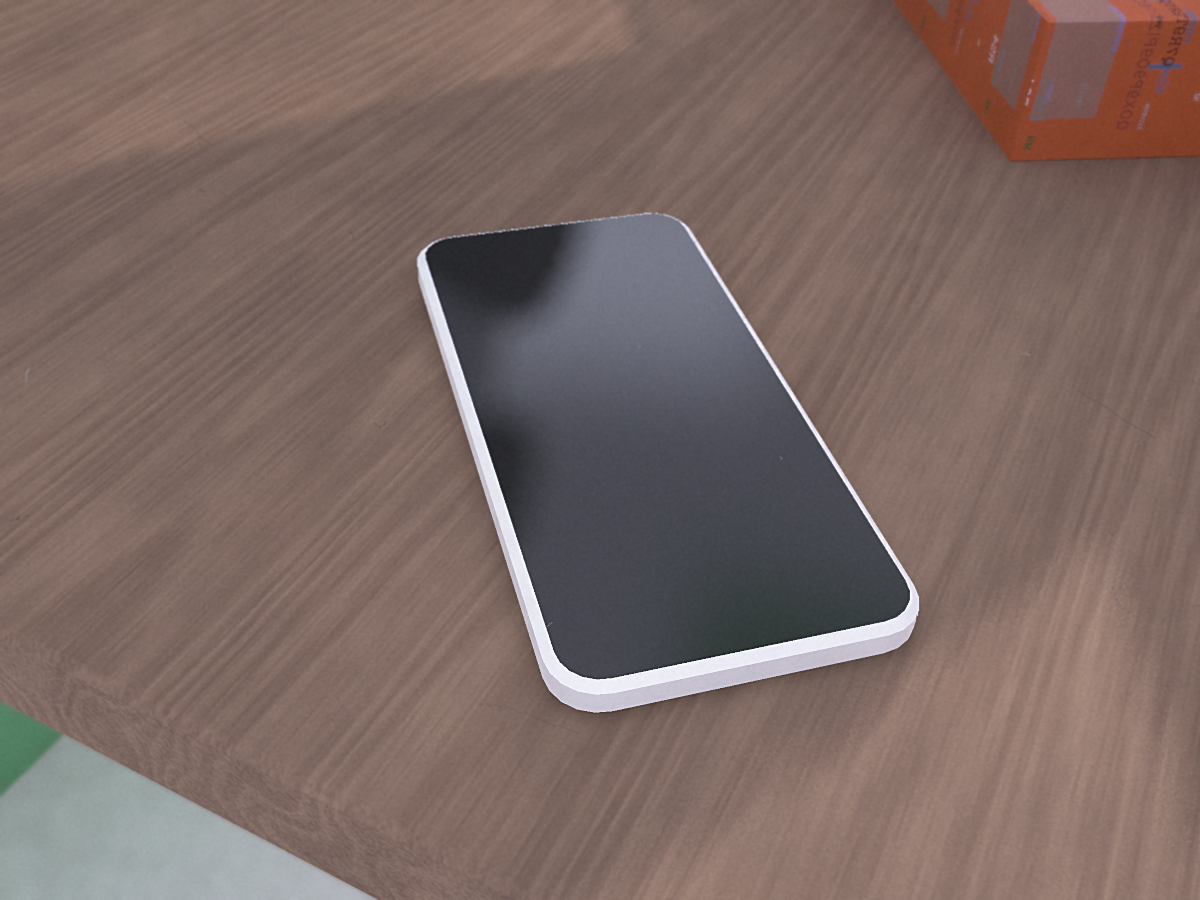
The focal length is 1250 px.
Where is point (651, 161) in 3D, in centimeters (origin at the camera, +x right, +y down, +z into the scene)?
(1.5, -8.4, 36.5)

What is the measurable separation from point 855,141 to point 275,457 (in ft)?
0.683

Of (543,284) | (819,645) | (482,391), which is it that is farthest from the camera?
(543,284)

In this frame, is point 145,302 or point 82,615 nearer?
point 82,615

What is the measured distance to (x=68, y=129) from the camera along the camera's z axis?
36.8 cm

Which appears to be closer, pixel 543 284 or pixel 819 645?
pixel 819 645

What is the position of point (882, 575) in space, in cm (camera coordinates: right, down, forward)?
(5.2, 2.3, 23.3)

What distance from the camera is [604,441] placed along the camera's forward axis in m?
0.259

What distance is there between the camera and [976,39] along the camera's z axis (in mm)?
390

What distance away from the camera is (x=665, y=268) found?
1.010ft

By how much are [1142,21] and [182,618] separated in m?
0.295

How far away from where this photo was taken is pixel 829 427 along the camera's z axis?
0.909ft

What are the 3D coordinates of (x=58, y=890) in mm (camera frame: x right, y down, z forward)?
(-493, 401, 1140)

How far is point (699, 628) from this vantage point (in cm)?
22.2

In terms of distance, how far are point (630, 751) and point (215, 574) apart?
3.43 inches

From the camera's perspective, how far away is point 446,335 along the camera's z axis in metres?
0.285

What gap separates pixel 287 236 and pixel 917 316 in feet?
0.536

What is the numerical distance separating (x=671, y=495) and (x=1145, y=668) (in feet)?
0.304

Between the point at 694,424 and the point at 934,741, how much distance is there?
0.083 m

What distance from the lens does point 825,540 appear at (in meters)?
0.239

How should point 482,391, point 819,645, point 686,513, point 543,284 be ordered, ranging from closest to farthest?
point 819,645, point 686,513, point 482,391, point 543,284

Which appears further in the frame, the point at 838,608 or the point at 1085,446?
the point at 1085,446

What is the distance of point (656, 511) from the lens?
24.3cm
